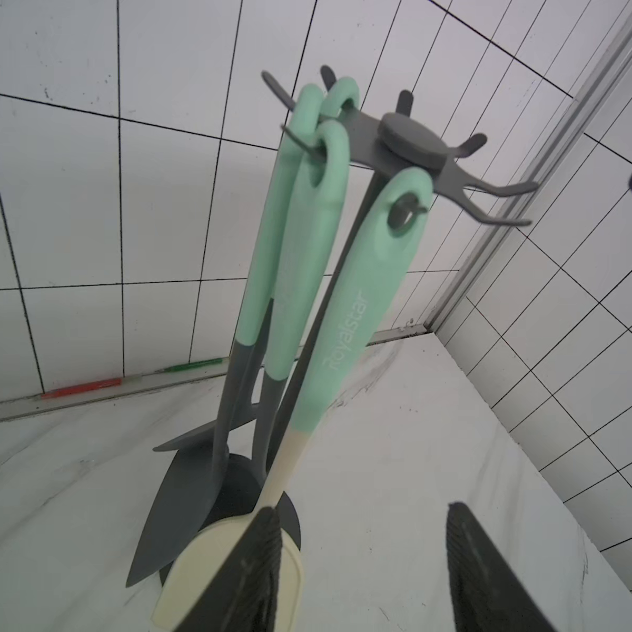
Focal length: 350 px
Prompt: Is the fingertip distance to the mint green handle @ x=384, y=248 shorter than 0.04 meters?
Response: no

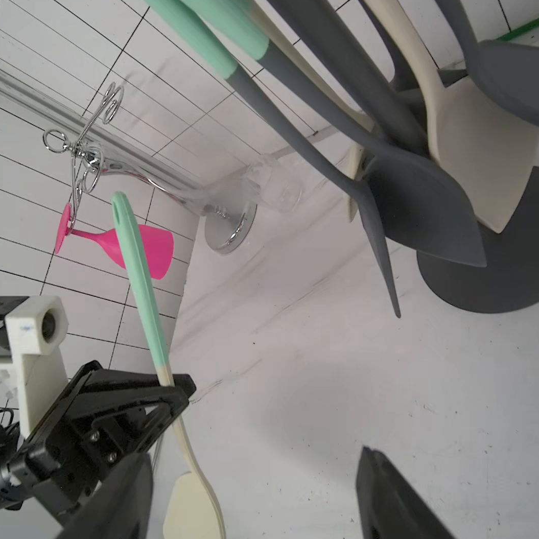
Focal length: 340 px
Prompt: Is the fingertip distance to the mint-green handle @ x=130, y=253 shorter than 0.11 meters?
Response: no

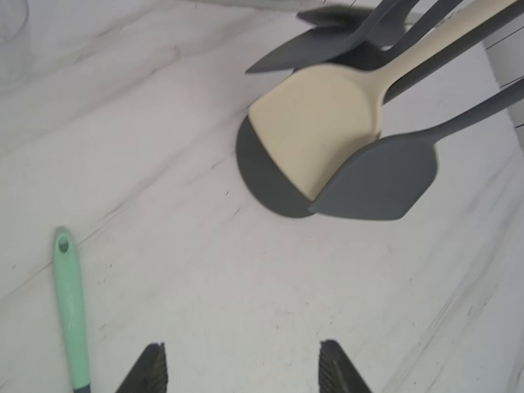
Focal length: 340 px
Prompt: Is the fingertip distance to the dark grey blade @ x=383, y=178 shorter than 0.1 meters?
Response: no

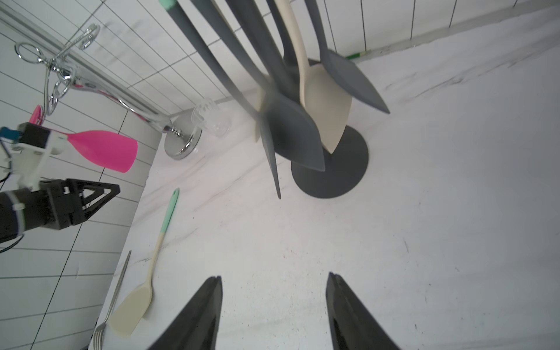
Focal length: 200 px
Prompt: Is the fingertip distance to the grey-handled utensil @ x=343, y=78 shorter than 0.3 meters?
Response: yes

